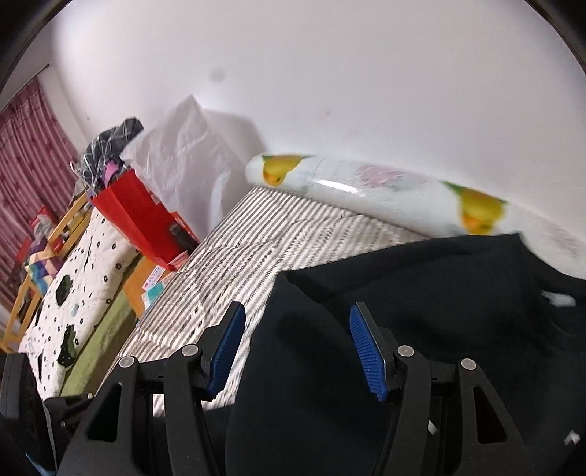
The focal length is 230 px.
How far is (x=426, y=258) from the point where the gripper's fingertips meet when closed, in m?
0.10

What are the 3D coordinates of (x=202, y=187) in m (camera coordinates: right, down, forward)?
(-0.156, -0.099, 0.343)

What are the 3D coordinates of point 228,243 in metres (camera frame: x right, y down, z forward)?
(-0.085, -0.005, 0.273)

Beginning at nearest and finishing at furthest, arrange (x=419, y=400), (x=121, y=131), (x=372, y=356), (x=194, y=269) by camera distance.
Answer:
(x=419, y=400)
(x=372, y=356)
(x=194, y=269)
(x=121, y=131)

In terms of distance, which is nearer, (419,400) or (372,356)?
(419,400)

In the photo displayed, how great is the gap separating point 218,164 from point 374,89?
253mm

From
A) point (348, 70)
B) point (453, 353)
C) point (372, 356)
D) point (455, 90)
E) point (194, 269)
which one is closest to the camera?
point (372, 356)

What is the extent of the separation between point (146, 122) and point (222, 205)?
0.46 metres

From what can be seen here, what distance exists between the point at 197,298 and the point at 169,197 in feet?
0.68

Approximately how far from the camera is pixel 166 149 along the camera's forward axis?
11.26 inches

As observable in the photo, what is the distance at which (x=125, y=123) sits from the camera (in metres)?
0.35

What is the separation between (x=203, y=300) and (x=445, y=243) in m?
0.24

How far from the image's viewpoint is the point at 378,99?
19.0 centimetres

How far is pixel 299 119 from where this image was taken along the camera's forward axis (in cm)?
26.5

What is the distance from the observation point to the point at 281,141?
312 mm

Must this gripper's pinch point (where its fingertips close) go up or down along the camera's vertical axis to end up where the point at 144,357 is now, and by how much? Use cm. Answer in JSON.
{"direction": "down", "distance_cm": 9.0}

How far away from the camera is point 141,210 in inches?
15.94

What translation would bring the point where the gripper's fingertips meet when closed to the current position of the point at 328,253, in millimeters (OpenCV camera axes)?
(31, -31, 99)

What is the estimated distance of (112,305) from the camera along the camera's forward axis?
57.1 centimetres

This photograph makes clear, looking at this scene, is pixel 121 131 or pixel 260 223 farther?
pixel 121 131

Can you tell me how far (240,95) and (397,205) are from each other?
275 mm

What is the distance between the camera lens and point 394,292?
5.76 inches

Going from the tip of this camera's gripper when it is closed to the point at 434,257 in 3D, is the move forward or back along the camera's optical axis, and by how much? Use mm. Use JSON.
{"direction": "forward", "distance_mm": 23}

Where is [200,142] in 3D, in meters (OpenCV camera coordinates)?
(-0.147, -0.159, 0.295)

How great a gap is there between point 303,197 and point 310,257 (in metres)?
0.09

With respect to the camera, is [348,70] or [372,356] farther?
[348,70]

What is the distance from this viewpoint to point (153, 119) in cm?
45.1
